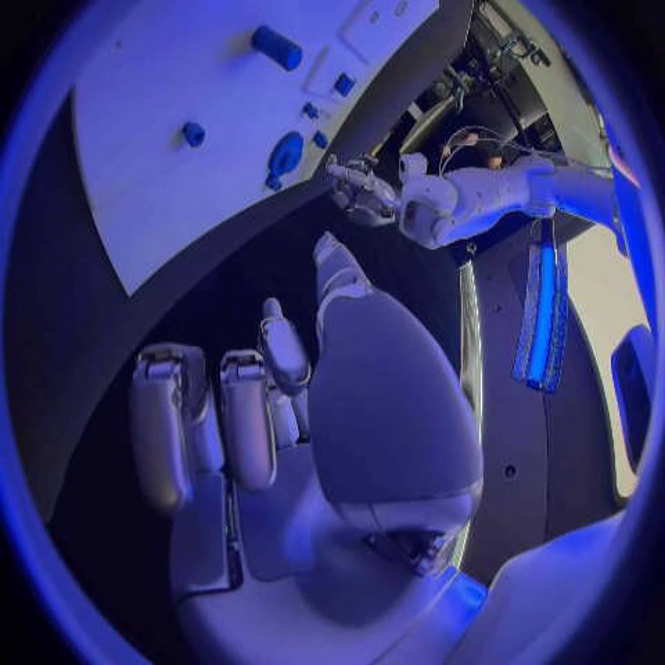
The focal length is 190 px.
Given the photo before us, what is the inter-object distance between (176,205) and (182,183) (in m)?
0.02

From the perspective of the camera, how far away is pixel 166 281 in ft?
0.65

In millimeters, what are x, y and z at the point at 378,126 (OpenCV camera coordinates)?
(153, -490, 417)

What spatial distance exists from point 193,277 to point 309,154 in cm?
27.1

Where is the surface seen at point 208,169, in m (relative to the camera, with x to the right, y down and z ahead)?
(-0.117, -0.128, 0.135)

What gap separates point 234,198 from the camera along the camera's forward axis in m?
0.21

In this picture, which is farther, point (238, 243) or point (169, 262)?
point (238, 243)

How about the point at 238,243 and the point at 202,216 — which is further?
the point at 238,243

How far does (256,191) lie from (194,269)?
14.0 centimetres

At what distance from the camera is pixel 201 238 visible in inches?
8.49

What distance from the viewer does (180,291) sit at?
0.809 ft

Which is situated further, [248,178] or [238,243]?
[238,243]

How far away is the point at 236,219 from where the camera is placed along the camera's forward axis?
265 millimetres

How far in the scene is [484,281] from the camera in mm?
1934

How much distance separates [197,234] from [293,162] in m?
0.16

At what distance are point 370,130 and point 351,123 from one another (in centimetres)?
16.1

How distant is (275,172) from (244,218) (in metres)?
0.09

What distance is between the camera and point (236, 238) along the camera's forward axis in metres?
0.31

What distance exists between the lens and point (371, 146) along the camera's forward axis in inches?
20.72

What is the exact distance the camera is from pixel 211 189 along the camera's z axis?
6.26 inches

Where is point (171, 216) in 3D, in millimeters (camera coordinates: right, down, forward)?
(-155, -91, 132)
